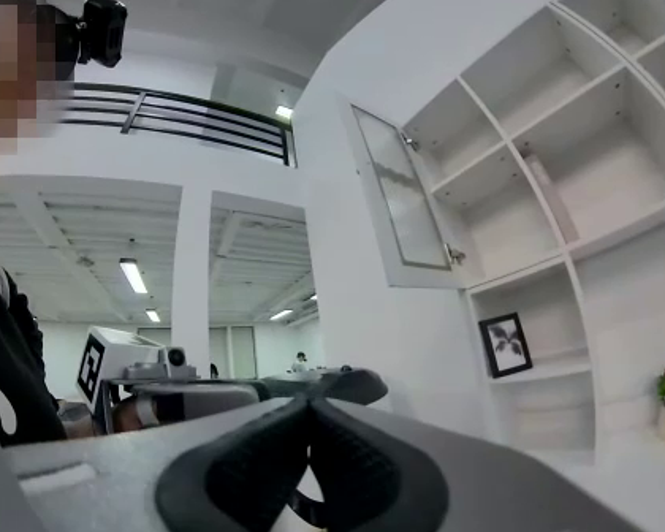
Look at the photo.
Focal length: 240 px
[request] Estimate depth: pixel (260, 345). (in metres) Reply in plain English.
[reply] Roughly 4.72 meters from the viewpoint.
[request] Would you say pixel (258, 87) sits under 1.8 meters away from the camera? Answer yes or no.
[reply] no
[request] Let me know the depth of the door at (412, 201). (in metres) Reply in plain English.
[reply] Approximately 0.65 meters.
